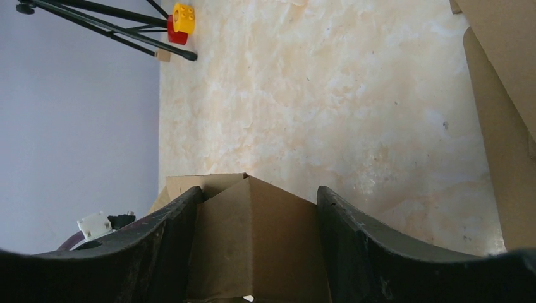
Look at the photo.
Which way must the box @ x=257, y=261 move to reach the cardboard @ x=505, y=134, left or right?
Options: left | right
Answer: right
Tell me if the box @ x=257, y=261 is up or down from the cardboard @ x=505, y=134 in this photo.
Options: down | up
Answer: down
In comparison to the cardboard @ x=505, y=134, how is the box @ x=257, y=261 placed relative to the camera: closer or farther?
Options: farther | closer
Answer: closer
